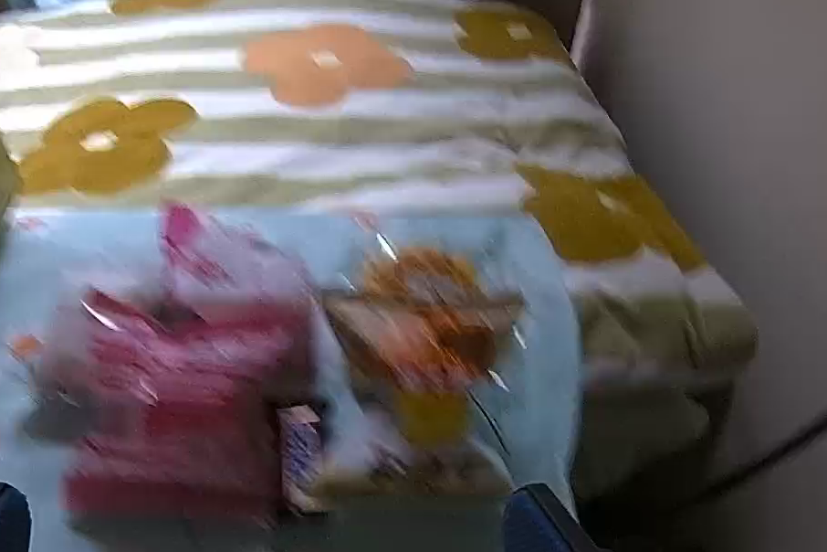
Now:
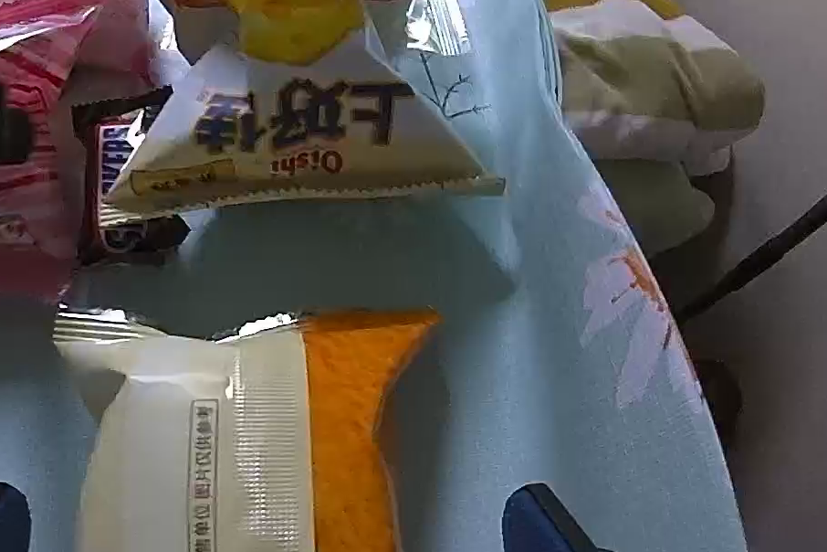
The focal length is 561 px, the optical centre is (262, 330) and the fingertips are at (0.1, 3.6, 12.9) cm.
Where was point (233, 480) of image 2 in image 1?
out of view
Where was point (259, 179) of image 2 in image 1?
[394, 496]
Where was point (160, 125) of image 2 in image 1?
[345, 458]
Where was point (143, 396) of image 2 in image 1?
out of view
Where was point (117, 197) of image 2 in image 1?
[311, 491]
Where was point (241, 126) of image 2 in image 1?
[393, 473]
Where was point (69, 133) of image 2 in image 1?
[261, 417]
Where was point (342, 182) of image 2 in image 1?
[438, 499]
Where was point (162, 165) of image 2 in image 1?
[345, 485]
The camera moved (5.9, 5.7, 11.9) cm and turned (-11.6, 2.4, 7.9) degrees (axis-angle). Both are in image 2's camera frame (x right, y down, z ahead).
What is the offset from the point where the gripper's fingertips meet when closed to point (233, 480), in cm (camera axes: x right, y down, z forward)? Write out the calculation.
Match in image 1: out of view, so can't triangulate
Depth by eye: about 9.9 cm
Right of the camera = (x - centre x) * depth / focal length = (233 - 262) * 9.9 / 561 = -0.5 cm
Down from the camera = (y - centre y) * depth / focal length = (480 - 330) * 9.9 / 561 = 2.6 cm
From the fingertips = (right, down, depth) - fingertips = (-0.5, 2.6, 9.9) - (0.1, 3.6, 12.9) = (-0.6, -1.0, -3.0) cm
Would the fingertips close on that exact spot? maybe
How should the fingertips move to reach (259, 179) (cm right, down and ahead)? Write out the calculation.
Match in image 1: (394, 496)
Lens distortion: too large to triangulate
Depth by eye: about 14.4 cm
Right of the camera = (x - centre x) * depth / focal length = (259 - 262) * 14.4 / 561 = -0.1 cm
Down from the camera = (y - centre y) * depth / focal length = (179 - 330) * 14.4 / 561 = -3.9 cm
From the fingertips = (right, down, depth) - fingertips = (-0.1, -3.9, 14.4) - (0.1, 3.6, 12.9) = (-0.2, -7.5, 1.5) cm
Would the fingertips close on that exact spot? no
